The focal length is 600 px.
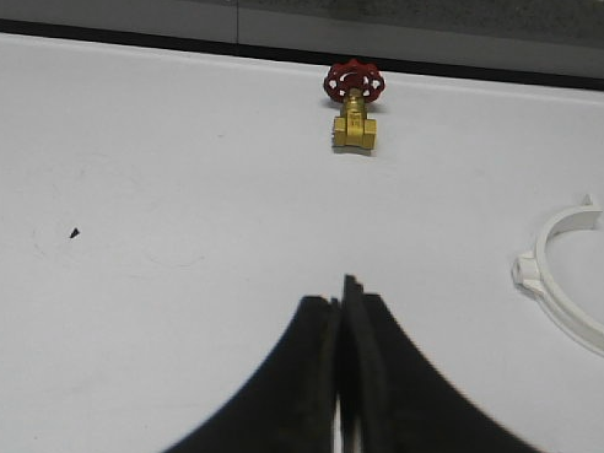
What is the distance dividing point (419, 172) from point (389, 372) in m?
0.404

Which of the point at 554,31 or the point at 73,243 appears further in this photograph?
the point at 554,31

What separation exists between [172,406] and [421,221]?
215 millimetres

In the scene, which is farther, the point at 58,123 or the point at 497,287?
the point at 58,123

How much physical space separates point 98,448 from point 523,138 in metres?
0.404

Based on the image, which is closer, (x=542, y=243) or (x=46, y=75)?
(x=542, y=243)

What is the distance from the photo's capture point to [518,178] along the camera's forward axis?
1.583ft

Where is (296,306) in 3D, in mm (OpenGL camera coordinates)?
(-3, -50, -383)

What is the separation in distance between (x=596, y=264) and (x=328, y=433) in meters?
0.409

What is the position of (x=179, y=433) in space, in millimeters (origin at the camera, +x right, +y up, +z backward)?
(-64, -108, -328)

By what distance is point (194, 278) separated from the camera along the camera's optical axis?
0.395 m

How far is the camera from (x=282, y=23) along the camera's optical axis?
54.6 centimetres

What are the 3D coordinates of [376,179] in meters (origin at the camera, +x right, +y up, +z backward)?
(0.058, 0.037, -0.470)

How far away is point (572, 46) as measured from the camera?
543mm

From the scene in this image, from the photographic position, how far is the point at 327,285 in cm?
39.9

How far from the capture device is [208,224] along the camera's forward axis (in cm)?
42.7

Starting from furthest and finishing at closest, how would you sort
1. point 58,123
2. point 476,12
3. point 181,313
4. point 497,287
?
point 476,12
point 58,123
point 497,287
point 181,313

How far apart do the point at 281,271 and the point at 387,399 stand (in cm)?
32.4

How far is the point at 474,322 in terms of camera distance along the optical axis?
387 millimetres

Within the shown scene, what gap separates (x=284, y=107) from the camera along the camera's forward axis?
521 millimetres

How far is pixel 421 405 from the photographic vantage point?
8.0cm

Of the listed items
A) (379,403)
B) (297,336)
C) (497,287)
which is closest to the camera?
(379,403)

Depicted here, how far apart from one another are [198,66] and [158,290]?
0.248m
